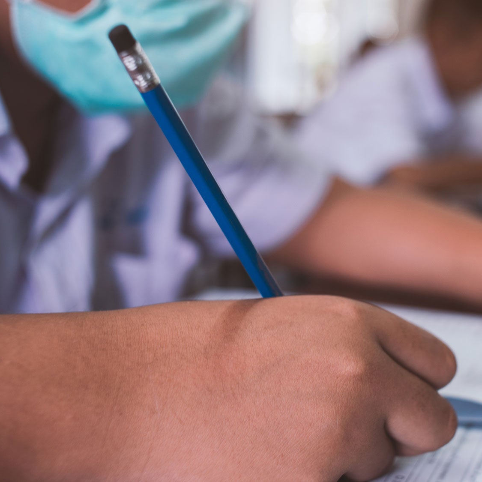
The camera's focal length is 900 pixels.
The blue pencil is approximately 0.7 cm in width.
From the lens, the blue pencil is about 30.6 cm away.
